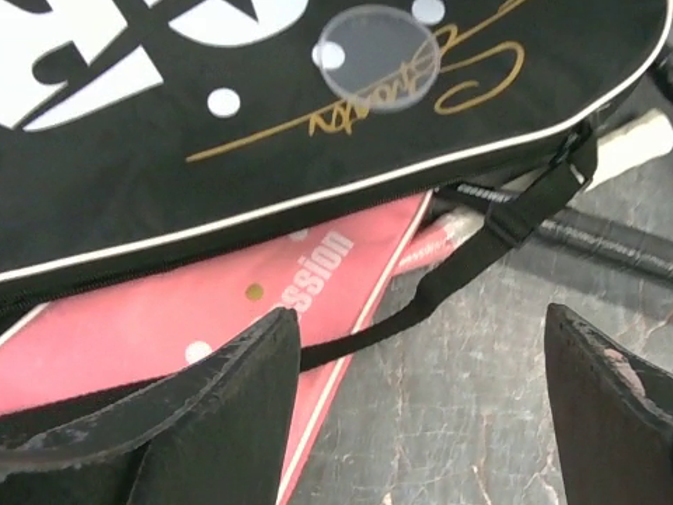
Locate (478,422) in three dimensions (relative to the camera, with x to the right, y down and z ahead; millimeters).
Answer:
(79, 94, 327)

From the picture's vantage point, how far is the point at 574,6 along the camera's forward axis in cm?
33.8

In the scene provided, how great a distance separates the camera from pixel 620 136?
347 millimetres

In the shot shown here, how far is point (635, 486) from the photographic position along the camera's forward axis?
79mm

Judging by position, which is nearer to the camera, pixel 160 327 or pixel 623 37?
pixel 160 327

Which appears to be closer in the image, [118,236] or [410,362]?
[118,236]

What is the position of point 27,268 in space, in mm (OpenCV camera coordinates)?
(-132, 7, 286)

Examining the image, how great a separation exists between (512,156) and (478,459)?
0.16 meters

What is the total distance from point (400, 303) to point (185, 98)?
0.16 metres

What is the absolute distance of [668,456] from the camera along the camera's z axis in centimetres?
6.8

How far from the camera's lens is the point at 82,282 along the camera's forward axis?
0.942 feet

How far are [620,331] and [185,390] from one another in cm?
31.1

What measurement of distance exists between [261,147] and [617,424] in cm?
25.4

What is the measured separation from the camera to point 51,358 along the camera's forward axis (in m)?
0.29

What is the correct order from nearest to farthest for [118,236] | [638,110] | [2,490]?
[2,490] → [118,236] → [638,110]

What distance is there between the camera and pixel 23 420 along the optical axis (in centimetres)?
28.0

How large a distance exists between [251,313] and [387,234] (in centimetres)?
7.9

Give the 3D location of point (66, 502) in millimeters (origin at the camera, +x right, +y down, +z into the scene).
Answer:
(-23, 22, 57)

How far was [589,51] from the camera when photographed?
327 millimetres

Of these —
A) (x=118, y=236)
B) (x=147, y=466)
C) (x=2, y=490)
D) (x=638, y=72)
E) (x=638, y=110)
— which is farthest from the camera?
(x=638, y=110)

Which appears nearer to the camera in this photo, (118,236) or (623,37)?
(118,236)

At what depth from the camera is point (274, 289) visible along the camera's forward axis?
0.31 m

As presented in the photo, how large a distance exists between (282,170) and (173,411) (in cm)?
22.9
